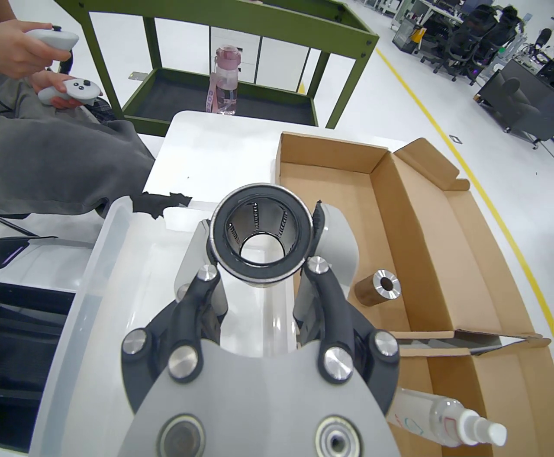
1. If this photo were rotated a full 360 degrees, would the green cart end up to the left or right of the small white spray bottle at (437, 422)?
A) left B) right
A) left
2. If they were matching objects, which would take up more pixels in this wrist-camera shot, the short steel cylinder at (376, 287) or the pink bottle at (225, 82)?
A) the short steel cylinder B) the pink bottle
A) the short steel cylinder
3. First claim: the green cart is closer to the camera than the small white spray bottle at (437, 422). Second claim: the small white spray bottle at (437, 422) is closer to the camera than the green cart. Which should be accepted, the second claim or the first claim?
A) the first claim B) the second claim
B) the second claim
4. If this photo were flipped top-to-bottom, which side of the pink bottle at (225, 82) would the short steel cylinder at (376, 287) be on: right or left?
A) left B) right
B) right
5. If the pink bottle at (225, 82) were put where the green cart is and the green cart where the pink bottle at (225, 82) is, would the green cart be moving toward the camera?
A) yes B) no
B) no
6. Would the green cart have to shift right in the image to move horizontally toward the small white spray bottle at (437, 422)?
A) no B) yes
B) yes
